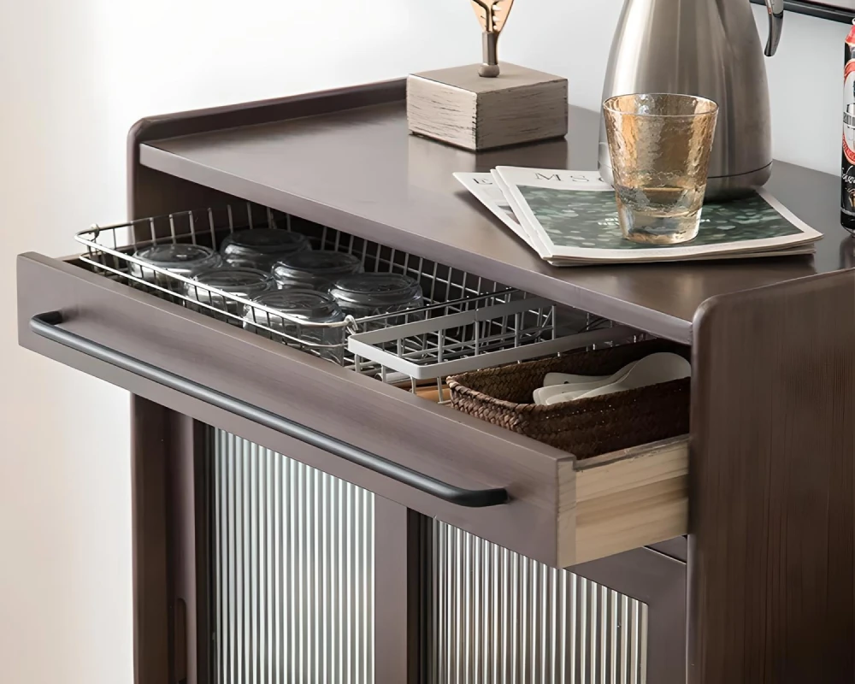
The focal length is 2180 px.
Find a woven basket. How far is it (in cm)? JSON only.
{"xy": [581, 414], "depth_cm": 176.3}
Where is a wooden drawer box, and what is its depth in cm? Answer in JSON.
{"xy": [362, 423], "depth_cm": 180.4}
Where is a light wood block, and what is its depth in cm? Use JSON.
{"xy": [487, 106], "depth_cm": 215.8}
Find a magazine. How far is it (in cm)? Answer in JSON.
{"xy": [596, 226], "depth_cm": 189.0}
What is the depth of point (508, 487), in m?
1.690
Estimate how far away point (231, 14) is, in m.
2.872
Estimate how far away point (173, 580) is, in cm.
238.4
